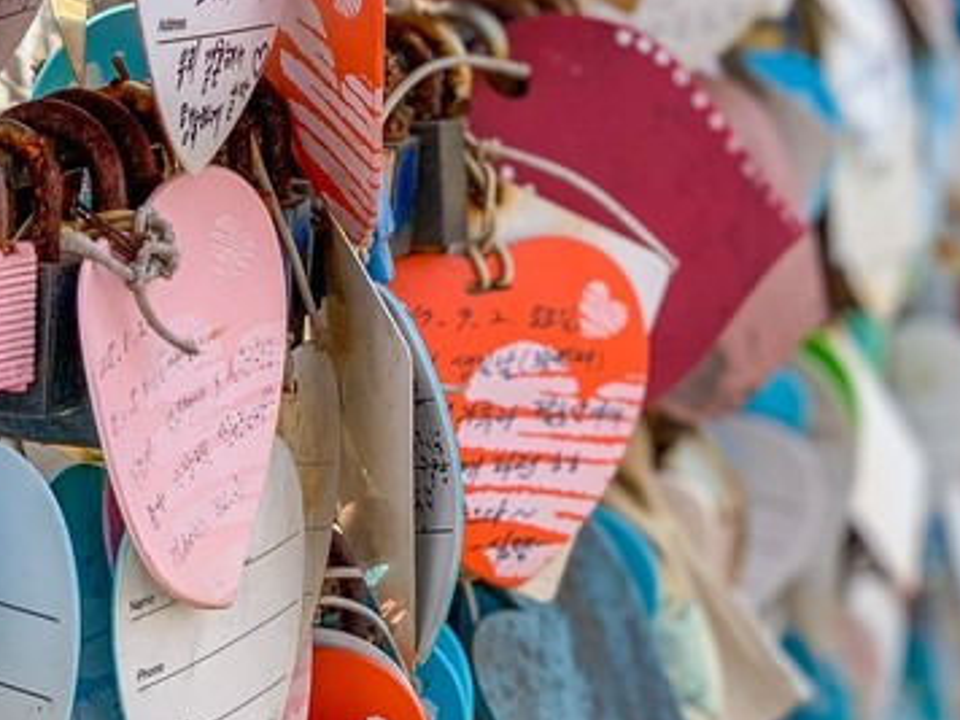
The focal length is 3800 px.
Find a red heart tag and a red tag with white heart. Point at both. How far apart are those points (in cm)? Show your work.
Red heart tag: pixel (648, 168), depth ≈ 91.7 cm
Red tag with white heart: pixel (338, 52), depth ≈ 74.9 cm
Difference across the image ≈ 7.5 cm
Depth difference = 91.7 - 74.9 = 16.8 cm
Straight-line distance = sqrt(difference across the image^2 + depth difference^2) = sqrt(7.5^2 + 16.8^2) = 18.4 cm
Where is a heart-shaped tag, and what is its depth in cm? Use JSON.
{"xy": [198, 395], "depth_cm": 73.0}
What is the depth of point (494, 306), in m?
0.843
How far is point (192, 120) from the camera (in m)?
0.728
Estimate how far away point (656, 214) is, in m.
0.921
